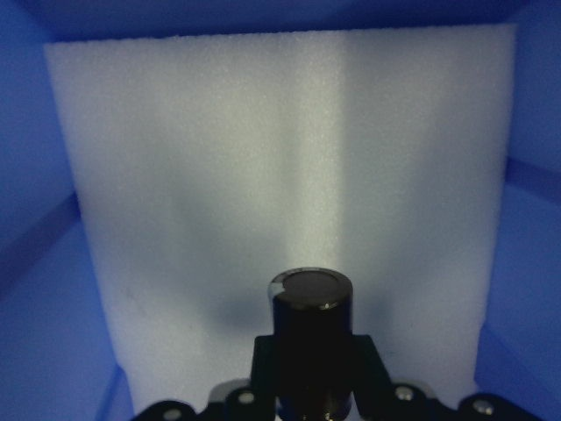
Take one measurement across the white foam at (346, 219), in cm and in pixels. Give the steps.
True span ≈ 19.8 cm
Opposite edges: (85, 230), (498, 214)
Span in pixels = √((498 − 85)² + (230 − 214)²) = 413 px
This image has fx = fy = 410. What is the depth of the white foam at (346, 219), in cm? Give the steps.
Distance from the camera = focal length × true span / span in pixels = 410 × 19.8 / 413 = 19.7 cm
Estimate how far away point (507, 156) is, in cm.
19.3
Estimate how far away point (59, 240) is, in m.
0.164
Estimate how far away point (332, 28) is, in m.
0.167
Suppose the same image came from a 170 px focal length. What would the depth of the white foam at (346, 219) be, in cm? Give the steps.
Distance from the camera = focal length × true span / span in pixels = 170 × 19.8 / 413 = 8.2 cm
